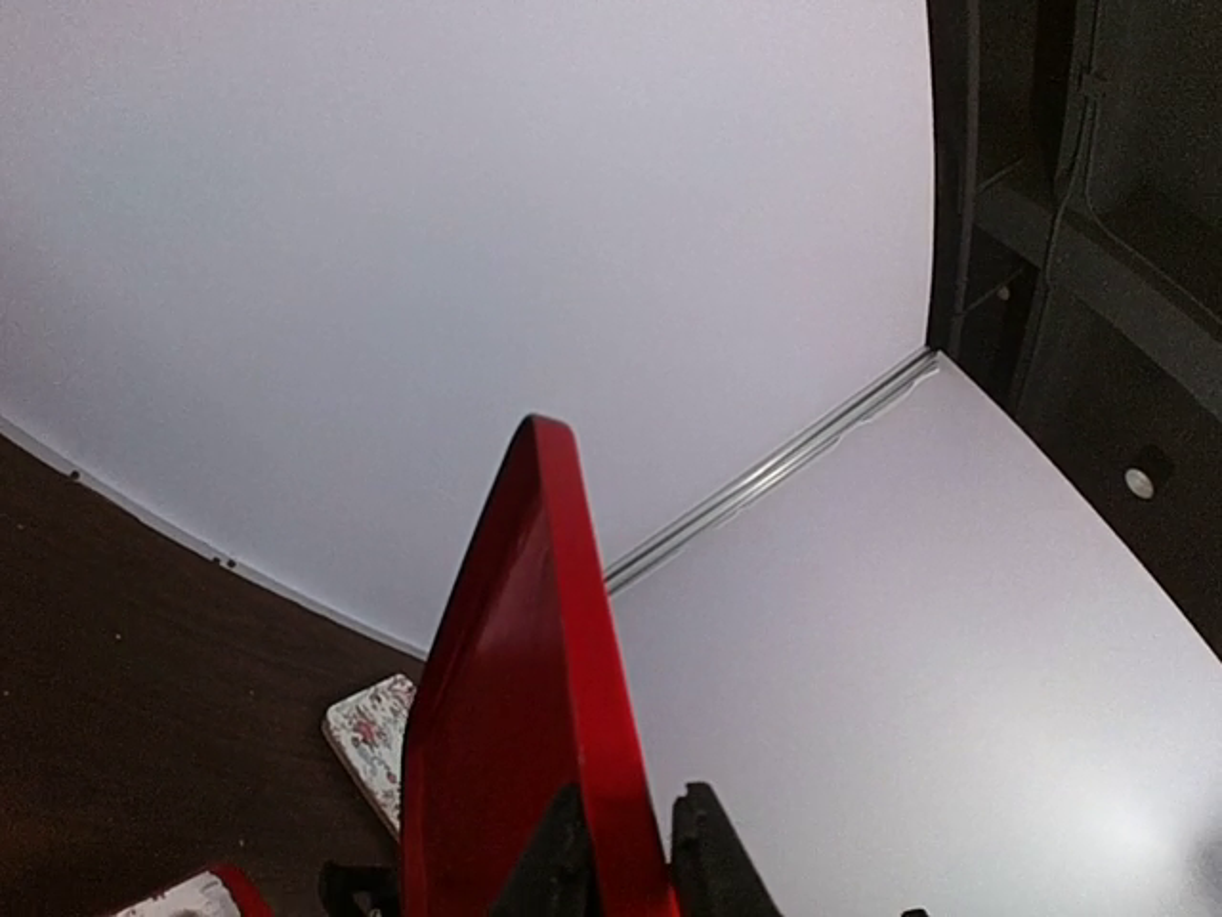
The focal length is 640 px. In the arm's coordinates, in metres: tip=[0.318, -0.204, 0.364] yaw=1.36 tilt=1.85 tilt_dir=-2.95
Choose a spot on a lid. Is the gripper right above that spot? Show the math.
Lid: pixel (524, 711)
Going straight down, the gripper lands: below the image
Gap right in the image ≈ -0.016 m
Gap up in the image ≈ 0.051 m
Image right, in the arm's axes = (cos(yaw), sin(yaw)) = (cos(1.36), sin(1.36)) = (0.209, 0.978)
Image up, in the arm's axes = (-sin(yaw), cos(yaw)) = (-0.978, 0.209)
Move = gap right · image right + gap up · image up = -0.016 · (0.209, 0.978) + 0.051 · (-0.978, 0.209) = (-0.053, -0.005) m
New position = tip + move = (0.318, -0.204) + (-0.053, -0.005) = (0.265, -0.209) m
Distance to move = √((-0.053)² + (-0.005)²) = 0.053 m
Lined up (within 0.02 m)? 0.053 ≥ 0.02, so no
